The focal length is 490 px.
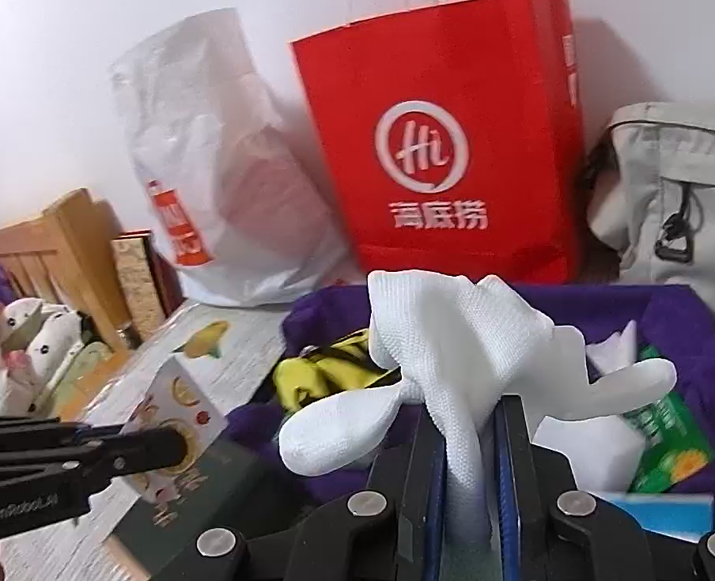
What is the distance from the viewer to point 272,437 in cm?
36.9

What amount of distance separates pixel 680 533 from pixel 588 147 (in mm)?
378

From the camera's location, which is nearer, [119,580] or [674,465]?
[674,465]

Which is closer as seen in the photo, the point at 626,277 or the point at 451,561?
the point at 451,561

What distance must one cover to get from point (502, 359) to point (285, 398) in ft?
0.893

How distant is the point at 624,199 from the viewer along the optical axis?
0.357m

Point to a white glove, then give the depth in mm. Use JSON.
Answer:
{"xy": [461, 356], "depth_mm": 121}

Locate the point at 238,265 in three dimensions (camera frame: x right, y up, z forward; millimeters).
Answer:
(-130, 26, 518)

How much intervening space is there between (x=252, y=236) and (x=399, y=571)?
1.475 feet

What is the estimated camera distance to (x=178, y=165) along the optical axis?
46.1cm

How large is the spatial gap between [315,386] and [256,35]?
17.98 inches

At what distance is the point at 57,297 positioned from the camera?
4.281 feet

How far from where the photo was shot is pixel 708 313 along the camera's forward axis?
0.969 ft

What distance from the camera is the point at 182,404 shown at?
0.228m

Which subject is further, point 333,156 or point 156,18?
point 156,18

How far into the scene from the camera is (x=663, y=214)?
1.077 ft

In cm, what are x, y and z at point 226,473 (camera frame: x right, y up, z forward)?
(-9.0, -11.6, 29.5)

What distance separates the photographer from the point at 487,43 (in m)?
0.323
